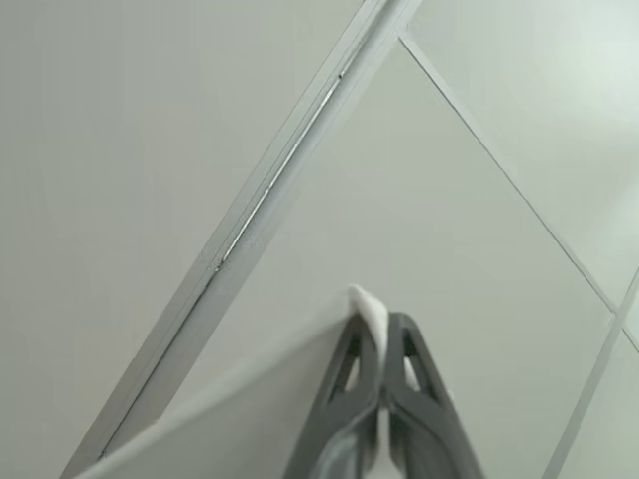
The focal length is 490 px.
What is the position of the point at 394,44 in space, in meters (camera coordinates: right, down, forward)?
(0.113, -0.288, 0.745)

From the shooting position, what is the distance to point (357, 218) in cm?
75.6

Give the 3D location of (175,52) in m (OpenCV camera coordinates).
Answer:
(-0.160, -0.210, 0.605)

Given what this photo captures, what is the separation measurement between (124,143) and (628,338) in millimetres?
1209

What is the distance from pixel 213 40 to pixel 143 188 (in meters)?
0.19

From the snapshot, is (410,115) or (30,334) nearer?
(30,334)

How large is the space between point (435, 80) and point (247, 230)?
0.39m

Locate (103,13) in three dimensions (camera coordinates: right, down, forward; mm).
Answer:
(-222, -234, 565)

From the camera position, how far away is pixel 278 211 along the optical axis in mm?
692

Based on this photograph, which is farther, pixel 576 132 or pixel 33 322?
pixel 576 132

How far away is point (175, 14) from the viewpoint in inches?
23.57

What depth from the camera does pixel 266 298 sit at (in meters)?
0.70

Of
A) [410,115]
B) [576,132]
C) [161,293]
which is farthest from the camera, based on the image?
[576,132]

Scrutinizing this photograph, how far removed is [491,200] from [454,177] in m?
0.11

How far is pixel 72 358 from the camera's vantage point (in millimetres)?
590

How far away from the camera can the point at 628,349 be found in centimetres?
114.6

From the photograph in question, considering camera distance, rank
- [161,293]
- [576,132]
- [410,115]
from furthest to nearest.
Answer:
[576,132] > [410,115] > [161,293]

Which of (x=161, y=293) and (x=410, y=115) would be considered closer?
(x=161, y=293)

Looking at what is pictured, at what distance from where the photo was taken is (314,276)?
28.90 inches

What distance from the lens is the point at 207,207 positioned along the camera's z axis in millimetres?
647

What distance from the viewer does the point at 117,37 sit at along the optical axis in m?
0.57

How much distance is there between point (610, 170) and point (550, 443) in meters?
0.64

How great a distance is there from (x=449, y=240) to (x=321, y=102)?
33.5 cm
